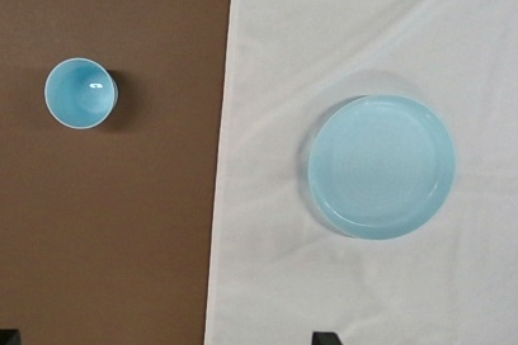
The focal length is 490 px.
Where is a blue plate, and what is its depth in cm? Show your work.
Pixel: (382, 168)
Edges: (306, 167), (455, 167)
Size in pixels = 455 - 306 = 149 px
Physical size ≈ 18.9 cm
Distance = focal length · physical size / size in pixels = 490 · 18.9 / 149 = 62.2 cm
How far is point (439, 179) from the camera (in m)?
0.62
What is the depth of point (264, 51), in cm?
60.3
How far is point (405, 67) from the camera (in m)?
0.60
